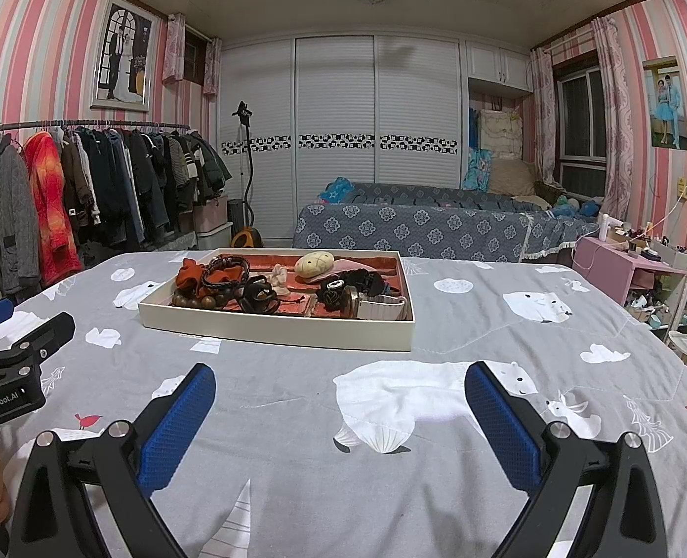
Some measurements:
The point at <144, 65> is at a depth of 174.2 centimetres.
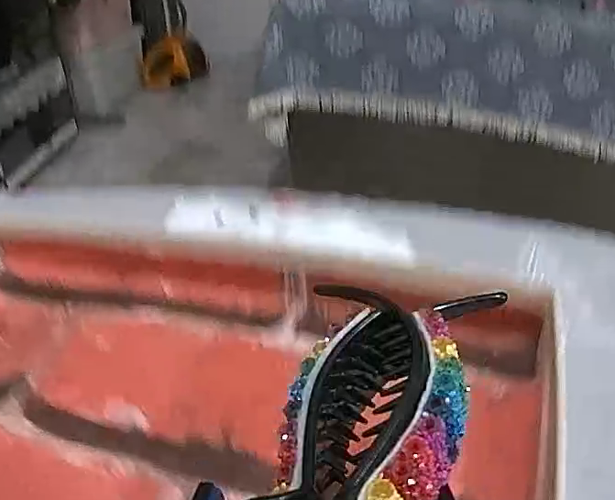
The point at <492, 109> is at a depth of 121.1 centimetres.
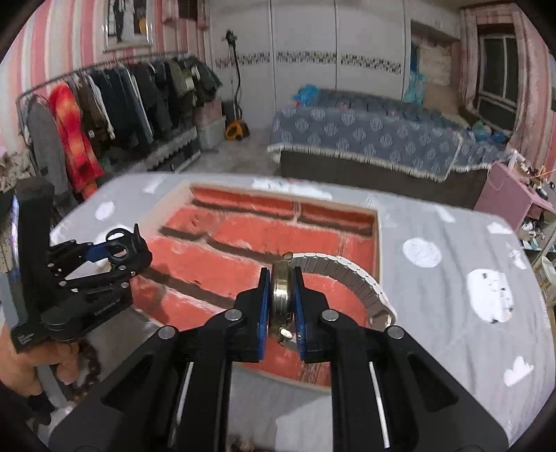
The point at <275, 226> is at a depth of 30.7 centimetres.
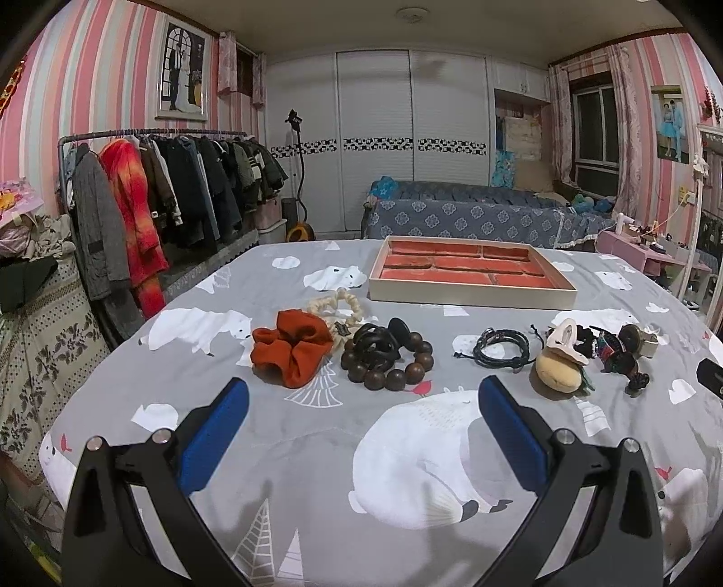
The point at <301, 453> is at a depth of 18.4 centimetres.
